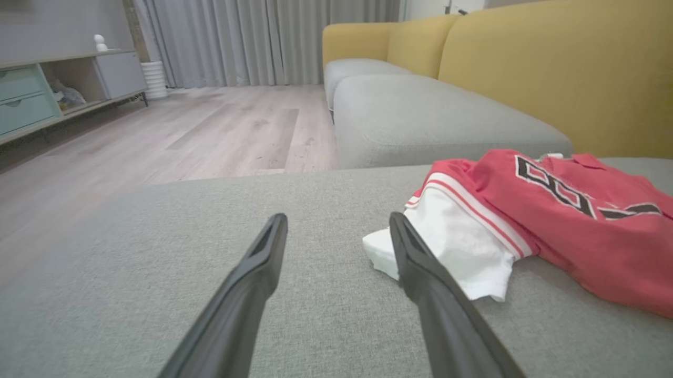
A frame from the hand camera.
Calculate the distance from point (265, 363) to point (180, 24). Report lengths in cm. 388.2 cm
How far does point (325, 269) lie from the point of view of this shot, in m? 0.211 m
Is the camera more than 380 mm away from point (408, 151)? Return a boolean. true
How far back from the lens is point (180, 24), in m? 2.869 m
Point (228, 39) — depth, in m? 2.992 m
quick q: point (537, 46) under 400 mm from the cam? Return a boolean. false
